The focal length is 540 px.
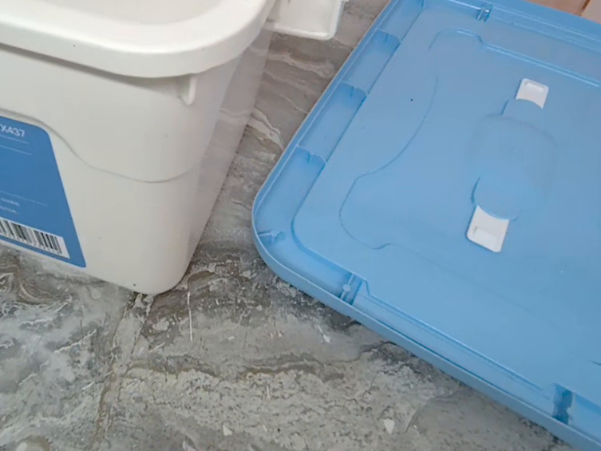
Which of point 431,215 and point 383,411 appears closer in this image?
point 383,411

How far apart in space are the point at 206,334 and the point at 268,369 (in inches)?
1.39

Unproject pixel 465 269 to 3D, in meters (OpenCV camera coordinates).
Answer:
(0.086, 0.022, 0.328)

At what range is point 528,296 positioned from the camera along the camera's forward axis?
326 mm

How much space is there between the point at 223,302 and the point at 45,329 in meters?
0.10

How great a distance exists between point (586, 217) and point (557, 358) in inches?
3.94

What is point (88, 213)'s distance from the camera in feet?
0.73

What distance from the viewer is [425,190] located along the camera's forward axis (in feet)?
1.17

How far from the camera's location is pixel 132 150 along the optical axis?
0.595ft

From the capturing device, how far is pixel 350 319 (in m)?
0.30

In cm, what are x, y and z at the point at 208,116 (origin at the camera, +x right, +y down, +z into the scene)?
(-3.4, -3.7, 18.7)

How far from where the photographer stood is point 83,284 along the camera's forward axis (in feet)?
0.92

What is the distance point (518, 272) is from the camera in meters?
0.33

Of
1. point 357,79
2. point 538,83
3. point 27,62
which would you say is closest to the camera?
point 27,62

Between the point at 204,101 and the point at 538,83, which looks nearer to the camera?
the point at 204,101

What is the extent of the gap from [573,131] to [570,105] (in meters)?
0.03

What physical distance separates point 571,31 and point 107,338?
1.410ft

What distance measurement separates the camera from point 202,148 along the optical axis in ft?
0.65

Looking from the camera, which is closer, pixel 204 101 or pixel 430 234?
pixel 204 101

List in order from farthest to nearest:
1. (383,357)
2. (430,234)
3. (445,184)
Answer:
(445,184)
(430,234)
(383,357)

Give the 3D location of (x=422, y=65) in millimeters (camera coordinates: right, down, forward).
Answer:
(87, -116, 432)

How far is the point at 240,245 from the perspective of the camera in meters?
0.32

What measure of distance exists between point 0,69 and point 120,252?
0.10 metres
